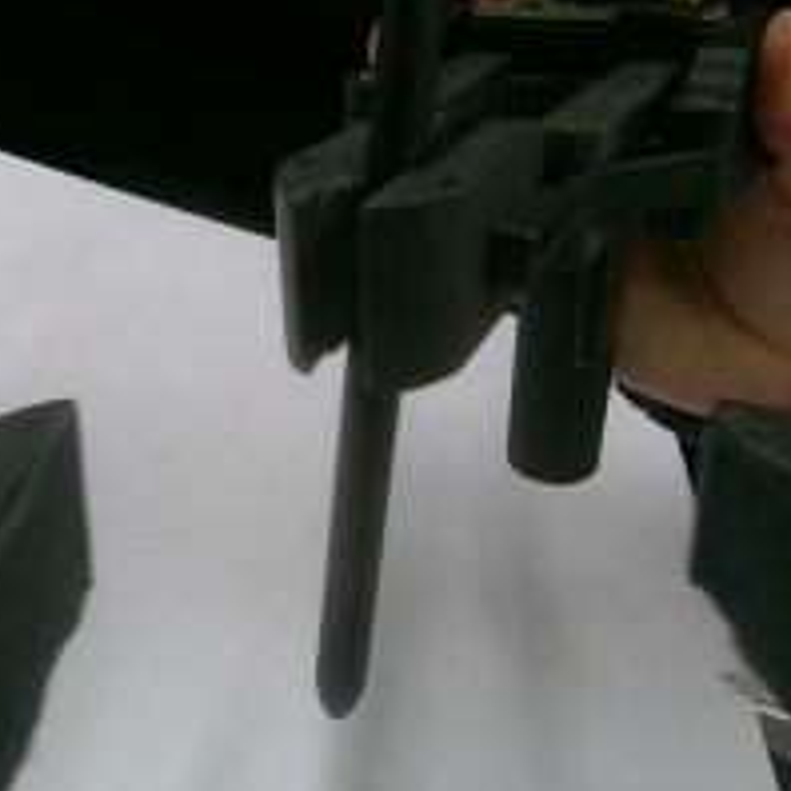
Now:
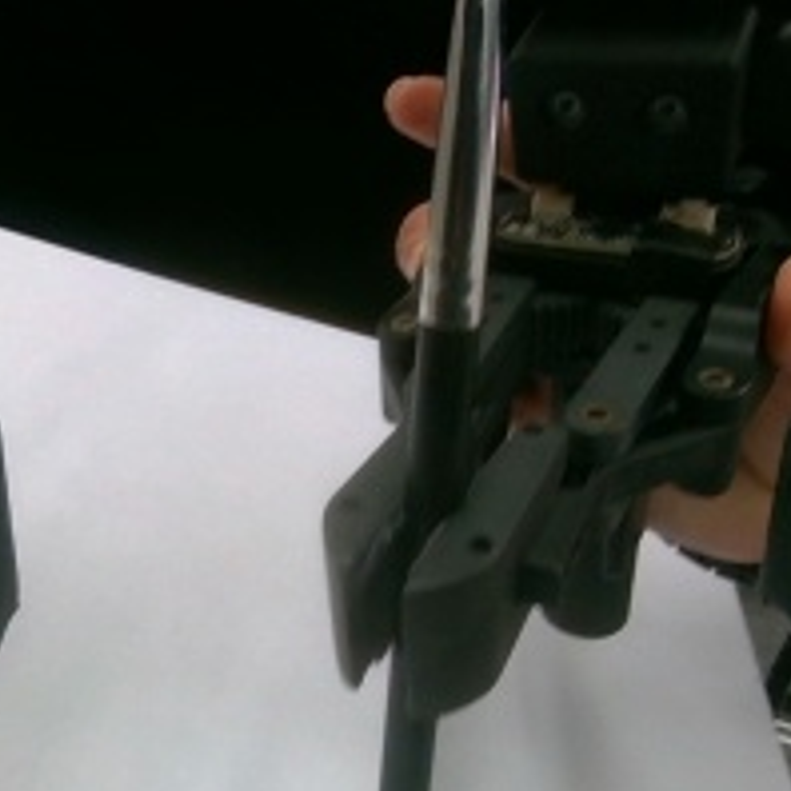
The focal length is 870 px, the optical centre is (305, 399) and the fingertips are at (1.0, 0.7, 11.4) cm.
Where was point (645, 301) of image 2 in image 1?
[625, 65]
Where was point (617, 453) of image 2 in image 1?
[595, 161]
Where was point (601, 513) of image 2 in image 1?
[576, 227]
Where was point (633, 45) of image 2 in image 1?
out of view
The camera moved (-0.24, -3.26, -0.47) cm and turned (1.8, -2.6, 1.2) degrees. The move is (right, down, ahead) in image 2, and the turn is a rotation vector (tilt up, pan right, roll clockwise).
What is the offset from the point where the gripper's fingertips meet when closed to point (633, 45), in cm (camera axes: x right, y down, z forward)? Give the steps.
Match in image 1: out of view, so can't triangulate
Depth by eye ≈ 16.4 cm
Right of the camera = (x - centre x) · depth / focal length = (633 - 305) · 16.4 / 870 = 6.2 cm
Down from the camera = (y - centre y) · depth / focal length = (45 - 399) · 16.4 / 870 = -6.7 cm
From the fingertips = (right, down, depth) - fingertips = (6.2, -6.7, 16.4) - (1.0, 0.7, 11.4) = (5.2, -7.4, 5.0) cm
Would the fingertips close on that exact spot? no
